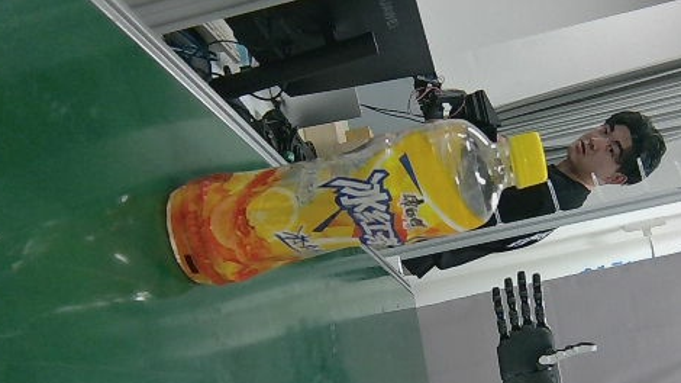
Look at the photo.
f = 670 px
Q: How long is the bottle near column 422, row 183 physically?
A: 217mm
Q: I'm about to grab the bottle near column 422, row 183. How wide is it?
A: 54mm
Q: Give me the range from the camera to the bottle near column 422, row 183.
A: 353mm
